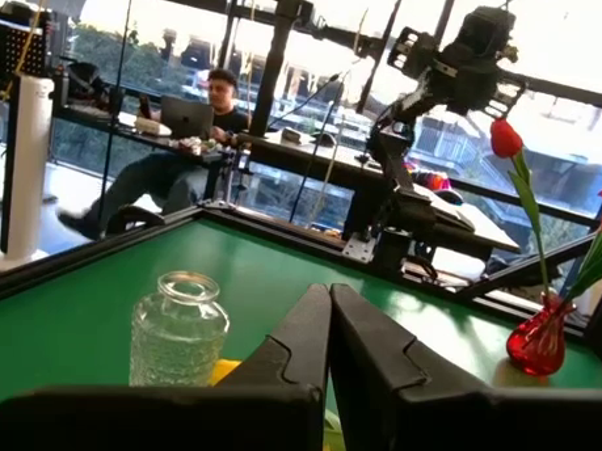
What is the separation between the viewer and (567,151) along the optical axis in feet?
10.414

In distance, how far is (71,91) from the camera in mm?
2492

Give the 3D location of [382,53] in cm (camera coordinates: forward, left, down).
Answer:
(107.0, -20.3, -43.2)

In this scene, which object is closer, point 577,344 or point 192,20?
point 577,344

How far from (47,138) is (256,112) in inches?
57.41

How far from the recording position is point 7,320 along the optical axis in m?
0.381

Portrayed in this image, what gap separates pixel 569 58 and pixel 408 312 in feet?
10.335

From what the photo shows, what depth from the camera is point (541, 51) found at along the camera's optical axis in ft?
9.848

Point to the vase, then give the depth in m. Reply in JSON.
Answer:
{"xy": [179, 328], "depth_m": 0.319}

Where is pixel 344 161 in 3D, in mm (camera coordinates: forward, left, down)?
(1140, -114, -170)

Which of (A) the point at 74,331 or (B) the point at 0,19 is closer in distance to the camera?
(A) the point at 74,331

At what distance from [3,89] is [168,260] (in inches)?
89.29

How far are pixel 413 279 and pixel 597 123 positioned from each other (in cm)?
312.5

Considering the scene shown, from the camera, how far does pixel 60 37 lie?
2.163 metres

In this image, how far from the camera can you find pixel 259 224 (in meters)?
0.862

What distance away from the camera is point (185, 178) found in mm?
2458

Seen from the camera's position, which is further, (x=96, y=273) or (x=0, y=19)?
(x=0, y=19)

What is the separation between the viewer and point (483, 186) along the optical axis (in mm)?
3343
